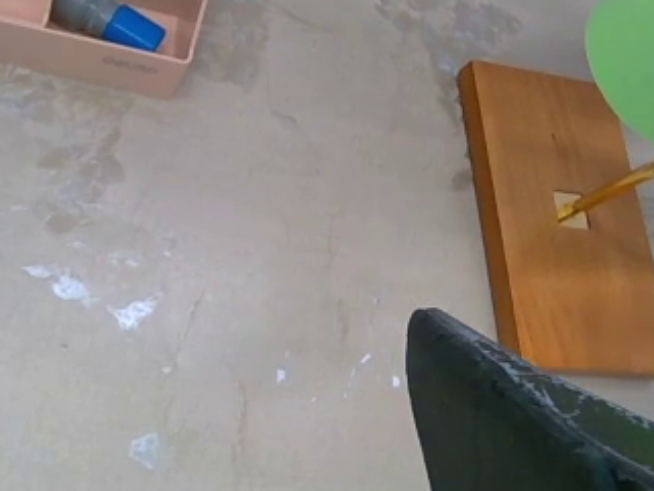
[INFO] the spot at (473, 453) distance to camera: 0.12 m
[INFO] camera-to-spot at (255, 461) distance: 0.42 m
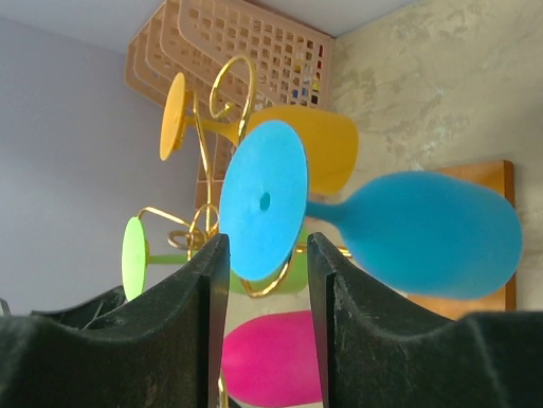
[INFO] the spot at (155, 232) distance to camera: 0.94 m
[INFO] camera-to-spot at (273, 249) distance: 0.18 m
